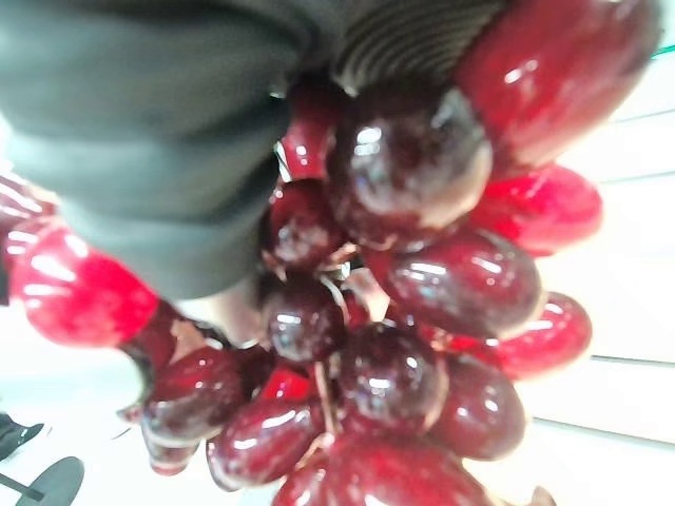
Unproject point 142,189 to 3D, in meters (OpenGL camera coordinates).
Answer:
(-0.025, 0.011, -0.047)

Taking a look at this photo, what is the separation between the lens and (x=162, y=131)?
4.4cm

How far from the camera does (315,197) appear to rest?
3.08 inches

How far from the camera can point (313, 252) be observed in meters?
0.078

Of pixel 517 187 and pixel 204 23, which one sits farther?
pixel 517 187

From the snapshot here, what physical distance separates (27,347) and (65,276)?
0.057 feet

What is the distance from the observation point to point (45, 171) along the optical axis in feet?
0.150

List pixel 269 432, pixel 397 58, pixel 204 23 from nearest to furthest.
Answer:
pixel 204 23, pixel 397 58, pixel 269 432

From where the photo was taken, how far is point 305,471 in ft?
0.281

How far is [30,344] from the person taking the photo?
70 mm

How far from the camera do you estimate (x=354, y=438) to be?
7.8 cm

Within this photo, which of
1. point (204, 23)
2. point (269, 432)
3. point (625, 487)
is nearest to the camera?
point (204, 23)

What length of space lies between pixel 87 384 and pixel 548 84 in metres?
0.110

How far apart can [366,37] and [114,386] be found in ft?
0.311

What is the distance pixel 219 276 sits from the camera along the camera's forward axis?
0.068m

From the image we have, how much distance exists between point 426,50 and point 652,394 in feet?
1.223

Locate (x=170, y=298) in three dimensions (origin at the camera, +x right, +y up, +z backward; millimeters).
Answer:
(-31, -6, -69)

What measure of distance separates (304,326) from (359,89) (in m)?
0.054

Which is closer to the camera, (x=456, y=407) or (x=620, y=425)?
(x=456, y=407)

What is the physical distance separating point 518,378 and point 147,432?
107mm

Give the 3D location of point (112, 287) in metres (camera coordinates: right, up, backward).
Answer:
(-0.046, -0.004, -0.074)

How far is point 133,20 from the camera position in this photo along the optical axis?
34 millimetres

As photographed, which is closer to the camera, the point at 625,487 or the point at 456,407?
the point at 456,407
